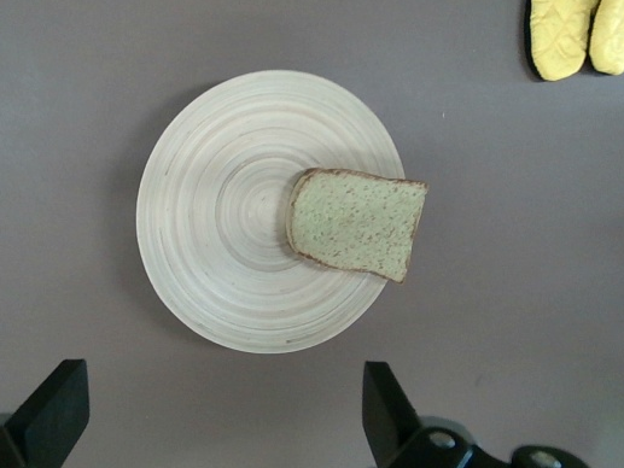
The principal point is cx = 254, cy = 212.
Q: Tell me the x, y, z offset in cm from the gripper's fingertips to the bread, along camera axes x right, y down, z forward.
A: 12.3, -5.2, 34.7
